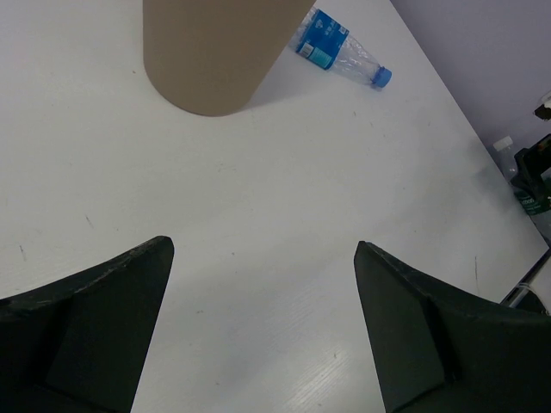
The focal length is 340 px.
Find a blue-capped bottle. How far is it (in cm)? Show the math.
Pixel: (320, 40)
Edges: (332, 71), (354, 38)
Span in pixels = sqrt((354 - 332)**2 + (71 - 38)**2) = 40 px
Actual span ~ 6.8 cm
Distance = focal length * actual span / span in pixels = 340 * 6.8 / 40 = 57.8 cm
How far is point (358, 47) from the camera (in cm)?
59.2
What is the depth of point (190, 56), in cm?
35.5
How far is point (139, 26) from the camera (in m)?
0.463
